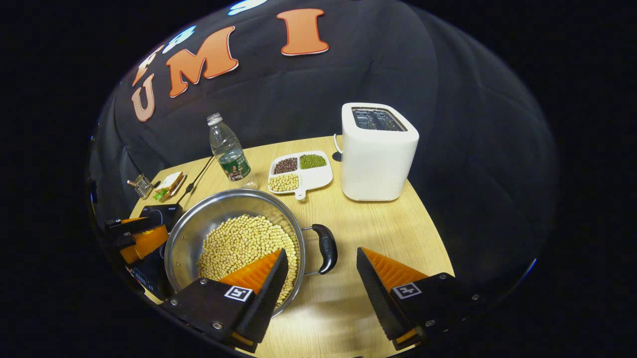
**Work out how far point <255, 140> is from the white toaster at <378, 154>. In centimetres, please. Leave out the unit.**
51.7

**Please tell me the depth of the white toaster at <378, 154> as seen from the camera. In centimetres, please. Leave out the unit.**
20.8

**Could you work out the distance between point <427, 268> and point <438, 100>? In centimetres, please. Leave out the unit.**
64.3

